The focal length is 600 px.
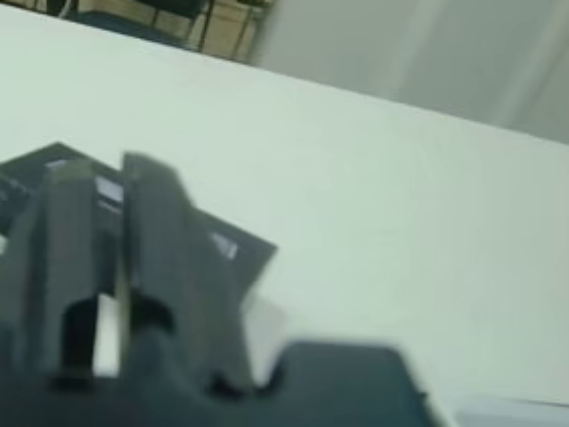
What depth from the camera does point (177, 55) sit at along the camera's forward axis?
0.626 metres

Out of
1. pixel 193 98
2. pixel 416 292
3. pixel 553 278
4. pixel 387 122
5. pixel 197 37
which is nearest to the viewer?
pixel 416 292

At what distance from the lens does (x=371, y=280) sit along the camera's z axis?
317mm

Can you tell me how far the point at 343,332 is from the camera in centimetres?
26.0

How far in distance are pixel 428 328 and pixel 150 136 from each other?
19.8cm

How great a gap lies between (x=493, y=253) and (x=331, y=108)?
0.266 meters

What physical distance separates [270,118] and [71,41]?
197mm

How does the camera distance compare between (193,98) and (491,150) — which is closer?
(193,98)

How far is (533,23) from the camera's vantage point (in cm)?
284.0

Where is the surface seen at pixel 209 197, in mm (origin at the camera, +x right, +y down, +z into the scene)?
(-40, -9, 332)

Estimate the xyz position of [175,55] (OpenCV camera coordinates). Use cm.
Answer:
(-11.1, -16.6, 62.2)

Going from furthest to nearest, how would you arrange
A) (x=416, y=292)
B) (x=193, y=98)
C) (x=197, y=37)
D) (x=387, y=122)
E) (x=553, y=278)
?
1. (x=197, y=37)
2. (x=387, y=122)
3. (x=193, y=98)
4. (x=553, y=278)
5. (x=416, y=292)

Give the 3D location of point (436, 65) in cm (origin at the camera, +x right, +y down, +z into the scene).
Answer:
(60.8, -62.2, 281.3)

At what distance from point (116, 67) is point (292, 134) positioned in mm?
159

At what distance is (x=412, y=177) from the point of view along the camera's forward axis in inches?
20.23

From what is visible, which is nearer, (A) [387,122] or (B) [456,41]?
(A) [387,122]

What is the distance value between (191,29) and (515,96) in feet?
4.725

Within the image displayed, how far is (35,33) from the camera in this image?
0.514 meters

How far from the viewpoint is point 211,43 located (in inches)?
107.51

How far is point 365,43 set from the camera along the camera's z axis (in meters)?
2.697

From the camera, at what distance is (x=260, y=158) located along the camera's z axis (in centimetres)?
42.1

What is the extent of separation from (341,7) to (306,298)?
2502 millimetres

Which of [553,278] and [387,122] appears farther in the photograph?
[387,122]
